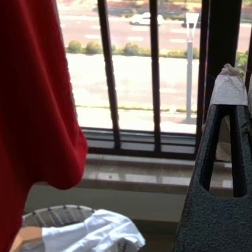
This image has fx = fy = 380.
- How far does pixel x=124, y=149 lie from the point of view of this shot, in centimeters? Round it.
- 124 cm.
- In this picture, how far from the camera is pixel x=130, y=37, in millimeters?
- 1044 mm.
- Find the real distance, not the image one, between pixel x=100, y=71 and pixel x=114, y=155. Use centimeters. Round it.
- 29 cm.
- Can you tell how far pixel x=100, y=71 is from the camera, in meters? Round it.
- 1.15 m.
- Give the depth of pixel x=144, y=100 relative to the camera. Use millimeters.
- 1175 mm.
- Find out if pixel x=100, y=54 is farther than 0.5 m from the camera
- Yes.
